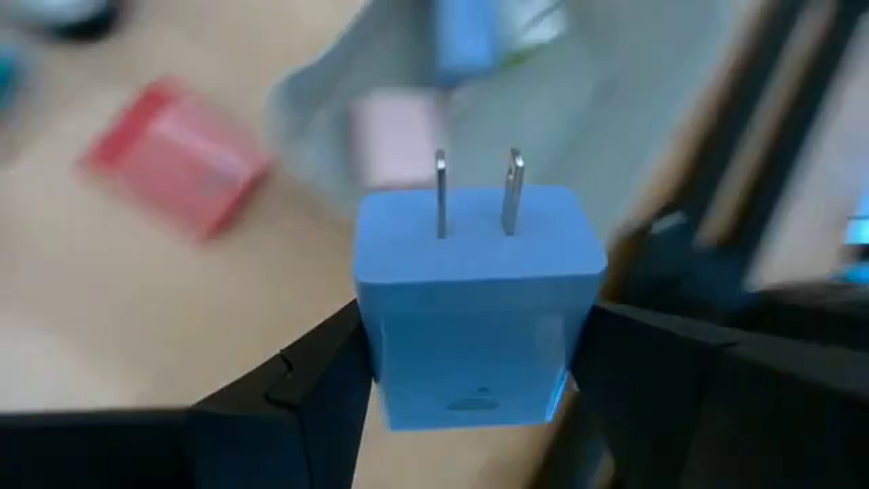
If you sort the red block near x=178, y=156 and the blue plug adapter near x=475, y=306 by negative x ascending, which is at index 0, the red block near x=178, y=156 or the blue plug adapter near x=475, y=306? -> the blue plug adapter
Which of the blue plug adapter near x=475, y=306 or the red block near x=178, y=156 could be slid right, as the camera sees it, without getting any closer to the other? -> the blue plug adapter
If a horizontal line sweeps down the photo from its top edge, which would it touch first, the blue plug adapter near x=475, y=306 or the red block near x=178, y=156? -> the red block
